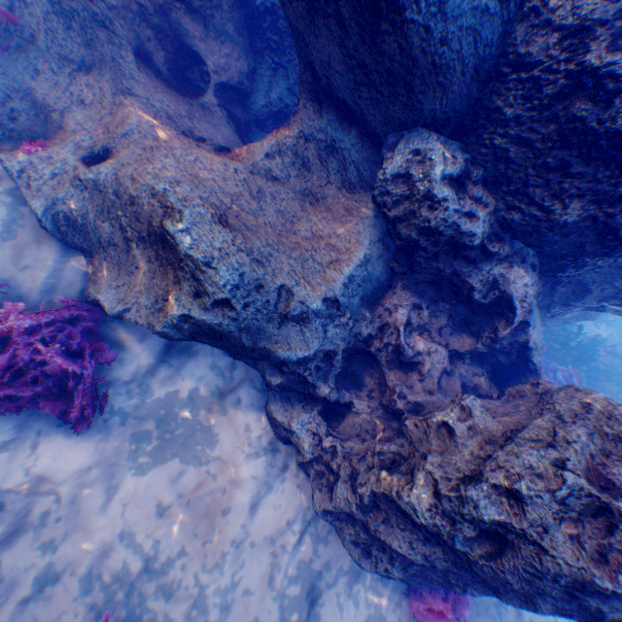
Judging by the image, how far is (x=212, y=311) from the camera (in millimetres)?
3406

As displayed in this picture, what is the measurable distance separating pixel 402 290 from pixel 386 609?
4.56 metres

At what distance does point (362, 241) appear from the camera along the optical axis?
13.6 feet

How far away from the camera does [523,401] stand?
382 centimetres

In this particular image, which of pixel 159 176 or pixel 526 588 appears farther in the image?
pixel 159 176

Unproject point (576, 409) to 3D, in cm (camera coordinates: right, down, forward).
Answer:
(255, 95, 299)

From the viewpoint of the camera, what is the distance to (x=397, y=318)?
4.24 metres

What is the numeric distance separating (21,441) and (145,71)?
5253 millimetres

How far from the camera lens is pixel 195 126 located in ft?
15.1

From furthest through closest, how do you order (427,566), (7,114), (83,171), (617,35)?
(7,114) > (83,171) > (427,566) > (617,35)

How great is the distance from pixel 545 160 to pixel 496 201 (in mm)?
603

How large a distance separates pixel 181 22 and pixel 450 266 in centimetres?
513

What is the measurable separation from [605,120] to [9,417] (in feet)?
22.8

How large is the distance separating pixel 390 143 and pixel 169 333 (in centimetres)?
343

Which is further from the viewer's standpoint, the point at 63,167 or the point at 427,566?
the point at 63,167

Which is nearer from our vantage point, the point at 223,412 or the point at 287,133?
the point at 287,133

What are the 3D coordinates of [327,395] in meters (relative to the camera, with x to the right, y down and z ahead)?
(0.22, 1.14, 4.21)

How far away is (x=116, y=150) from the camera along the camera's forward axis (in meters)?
4.15

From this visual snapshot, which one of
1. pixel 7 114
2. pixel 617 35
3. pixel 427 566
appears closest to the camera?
pixel 617 35

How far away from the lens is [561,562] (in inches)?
94.9

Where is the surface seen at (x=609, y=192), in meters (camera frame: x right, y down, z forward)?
(2.79, -1.10, 2.90)

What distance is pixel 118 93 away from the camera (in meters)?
4.36

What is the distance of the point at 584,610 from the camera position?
8.58 ft
